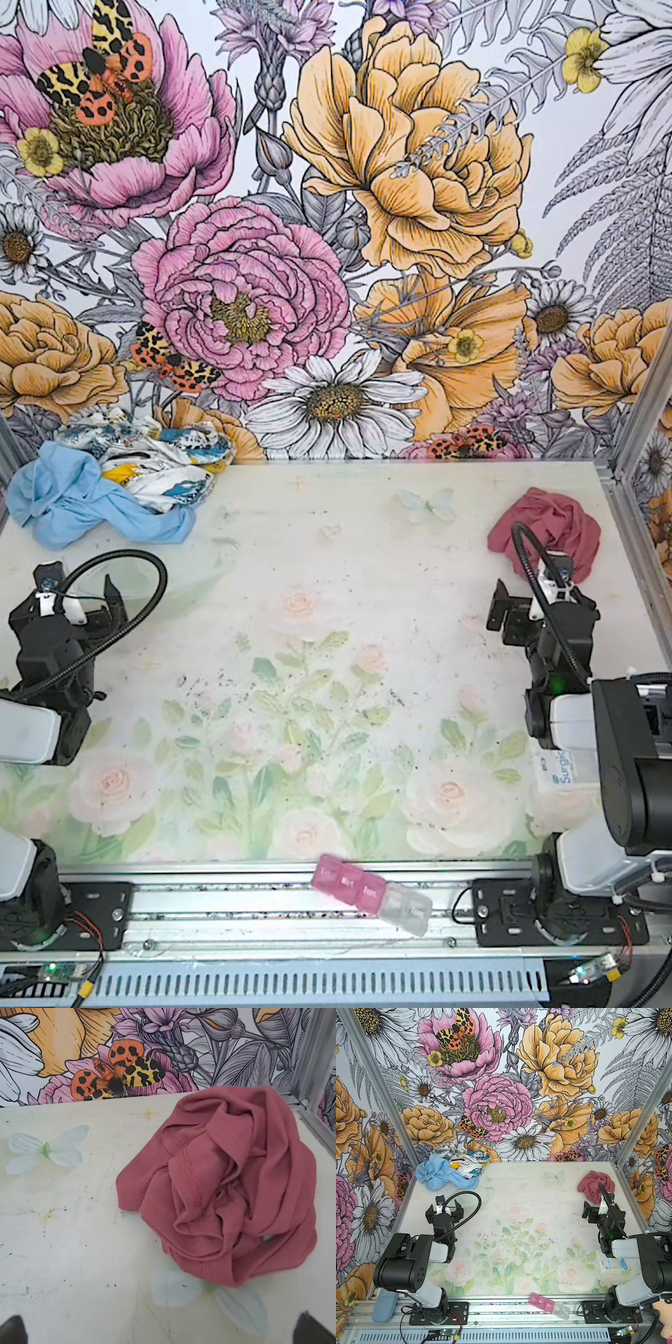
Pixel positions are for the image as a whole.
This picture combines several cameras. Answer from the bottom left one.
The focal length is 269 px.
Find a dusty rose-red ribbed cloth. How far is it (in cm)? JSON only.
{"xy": [223, 1189], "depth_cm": 20.4}
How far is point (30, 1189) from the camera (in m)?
0.287
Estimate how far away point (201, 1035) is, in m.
0.405
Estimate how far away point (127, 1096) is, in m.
0.456
